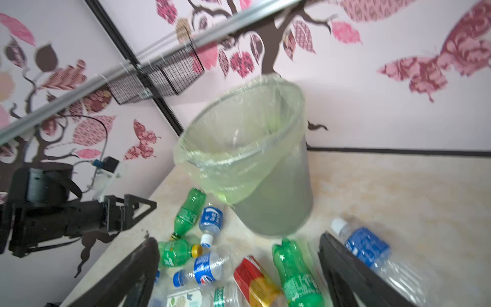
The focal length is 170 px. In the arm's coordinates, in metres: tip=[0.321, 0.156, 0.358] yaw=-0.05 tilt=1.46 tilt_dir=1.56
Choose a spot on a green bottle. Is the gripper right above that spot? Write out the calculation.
Green bottle: pixel (302, 293)
Going straight down, the gripper lands: below the picture
Gap right in the picture ≈ 0.009 m
Gap up in the picture ≈ 0.060 m
Picture right, in the arm's axes = (cos(yaw), sin(yaw)) = (cos(-0.05), sin(-0.05)) = (0.999, -0.050)
Picture up, in the arm's axes = (-sin(yaw), cos(yaw)) = (0.050, 0.999)
Move = gap right * picture right + gap up * picture up = 0.009 * (0.999, -0.050) + 0.060 * (0.050, 0.999) = (0.012, 0.059) m
New position = tip + move = (0.321, 0.156) + (0.012, 0.059) = (0.333, 0.215) m
Distance to move = sqrt(0.012^2 + 0.059^2) = 0.060 m
Lined up (within 0.02 m)? 0.060 >= 0.02, so no
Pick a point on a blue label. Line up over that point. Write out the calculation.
Blue label: pixel (364, 243)
Going straight down, the gripper lands: below the picture
Gap right in the picture ≈ 0.134 m
Gap up in the picture ≈ 0.108 m
Picture right, in the arm's axes = (cos(yaw), sin(yaw)) = (cos(-0.05), sin(-0.05)) = (0.999, -0.050)
Picture up, in the arm's axes = (-sin(yaw), cos(yaw)) = (0.050, 0.999)
Move = gap right * picture right + gap up * picture up = 0.134 * (0.999, -0.050) + 0.108 * (0.050, 0.999) = (0.139, 0.101) m
New position = tip + move = (0.321, 0.156) + (0.139, 0.101) = (0.460, 0.257) m
Distance to move = sqrt(0.139^2 + 0.101^2) = 0.172 m
Lined up already (within 0.02 m)? 0.172 >= 0.02, so no
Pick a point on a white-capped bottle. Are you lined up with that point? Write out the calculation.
White-capped bottle: pixel (212, 216)
Going straight down, the gripper lands: below the picture
Gap right in the picture ≈ -0.179 m
Gap up in the picture ≈ 0.245 m
Picture right, in the arm's axes = (cos(yaw), sin(yaw)) = (cos(-0.05), sin(-0.05)) = (0.999, -0.050)
Picture up, in the arm's axes = (-sin(yaw), cos(yaw)) = (0.050, 0.999)
Move = gap right * picture right + gap up * picture up = -0.179 * (0.999, -0.050) + 0.245 * (0.050, 0.999) = (-0.167, 0.254) m
New position = tip + move = (0.321, 0.156) + (-0.167, 0.254) = (0.154, 0.410) m
Distance to move = sqrt((-0.167)^2 + 0.254^2) = 0.304 m
Lined up (within 0.02 m)? 0.304 >= 0.02, so no
